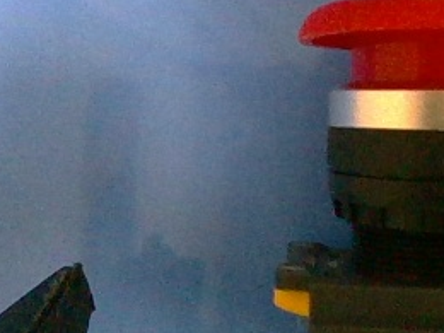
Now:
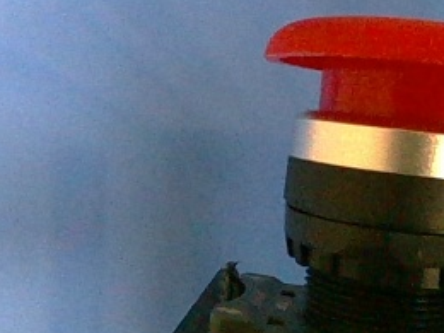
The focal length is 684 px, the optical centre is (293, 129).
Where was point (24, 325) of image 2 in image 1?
out of view
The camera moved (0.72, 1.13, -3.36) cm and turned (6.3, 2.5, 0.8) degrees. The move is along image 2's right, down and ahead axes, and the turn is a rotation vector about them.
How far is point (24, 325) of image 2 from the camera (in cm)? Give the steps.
Same point in image 1: out of view, so can't triangulate
Estimated depth ≈ 15.2 cm
